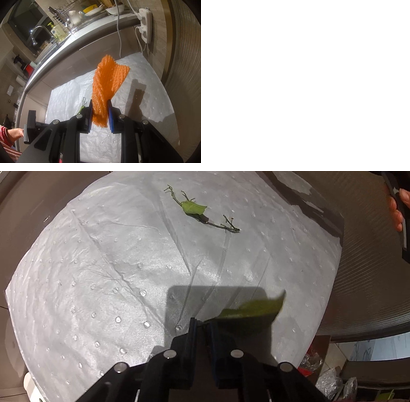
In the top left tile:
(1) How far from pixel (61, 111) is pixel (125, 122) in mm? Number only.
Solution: 336
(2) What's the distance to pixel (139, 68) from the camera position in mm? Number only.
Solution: 250
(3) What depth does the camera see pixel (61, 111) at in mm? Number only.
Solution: 313
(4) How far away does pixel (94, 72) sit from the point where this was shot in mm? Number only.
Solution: 350
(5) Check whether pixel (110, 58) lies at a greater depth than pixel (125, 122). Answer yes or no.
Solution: Yes.
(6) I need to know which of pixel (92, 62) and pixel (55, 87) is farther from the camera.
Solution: pixel (55, 87)
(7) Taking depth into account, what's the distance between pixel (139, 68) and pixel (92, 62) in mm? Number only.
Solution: 265
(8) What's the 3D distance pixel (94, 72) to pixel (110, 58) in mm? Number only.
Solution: 200
